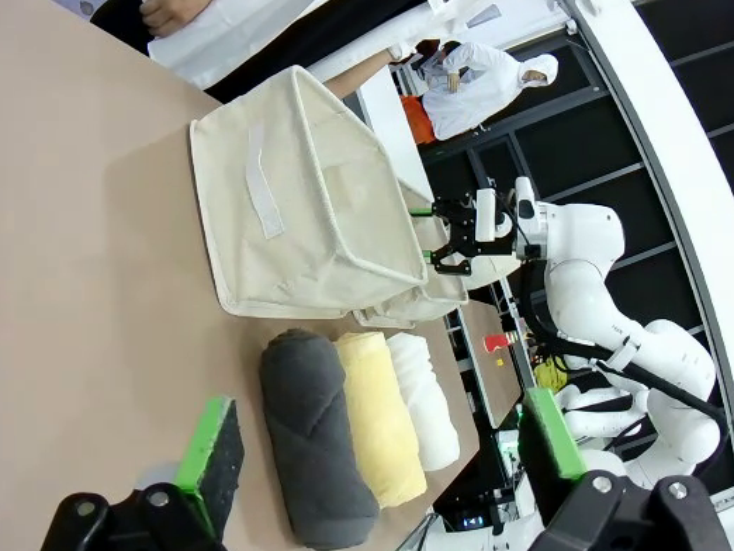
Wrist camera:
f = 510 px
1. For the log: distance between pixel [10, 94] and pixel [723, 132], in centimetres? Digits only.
449
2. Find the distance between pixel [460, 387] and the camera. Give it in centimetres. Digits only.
121
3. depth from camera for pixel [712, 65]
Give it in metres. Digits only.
3.34
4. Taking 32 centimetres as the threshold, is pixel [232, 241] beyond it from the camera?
Yep.
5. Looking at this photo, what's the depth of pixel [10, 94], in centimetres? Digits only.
30
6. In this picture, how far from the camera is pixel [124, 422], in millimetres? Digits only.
317
